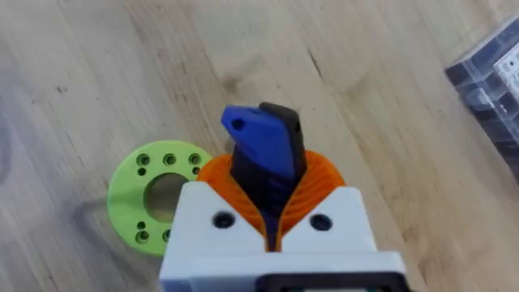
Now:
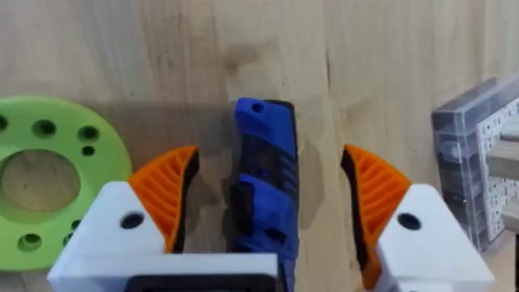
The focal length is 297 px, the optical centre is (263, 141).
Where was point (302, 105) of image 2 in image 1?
[301, 99]
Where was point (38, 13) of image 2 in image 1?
[96, 90]
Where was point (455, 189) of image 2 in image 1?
[504, 138]
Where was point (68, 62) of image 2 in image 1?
[119, 115]
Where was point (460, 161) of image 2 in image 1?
[492, 107]
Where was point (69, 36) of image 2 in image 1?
[116, 98]
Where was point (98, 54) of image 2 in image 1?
[136, 105]
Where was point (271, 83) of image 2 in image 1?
[267, 89]
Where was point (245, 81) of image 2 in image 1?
[245, 93]
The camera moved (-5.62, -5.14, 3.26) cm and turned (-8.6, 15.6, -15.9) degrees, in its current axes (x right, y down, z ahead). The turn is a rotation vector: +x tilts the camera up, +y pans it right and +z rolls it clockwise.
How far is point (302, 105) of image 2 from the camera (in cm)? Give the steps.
In image 1: (301, 99)
Lens distortion: small
Without the rotation = (301, 99) rotated by (8.6, -15.6, 15.9) degrees = (237, 54)
Disparity in x = 237 - 302 = -65 px
Pixels from centre = 237 - 263 = -26 px
Depth = (focal length · move right - pixels from centre · move ahead) / disparity = (297 · (-5.62) - (-26) · 3.26) / (-65) = (-1669.14 - (-84.76)) / (-65) = -1584.38 / (-65) = 24.4 cm
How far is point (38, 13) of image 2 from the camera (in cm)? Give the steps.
In image 1: (96, 90)
Lens distortion: small
Without the rotation = (96, 90) rotated by (8.6, -15.6, 15.9) degrees = (-11, -46)
Disparity in y = -46 - 13 = -59 px
Pixels from centre = -46 - 141 = -187 px
Depth = (focal length · move down - pixels from centre · move ahead) / disparity = (297 · (-5.14) - (-187) · 3.26) / (-59) = (-1526.58 - (-609.62)) / (-59) = -916.96 / (-59) = 15.5 cm
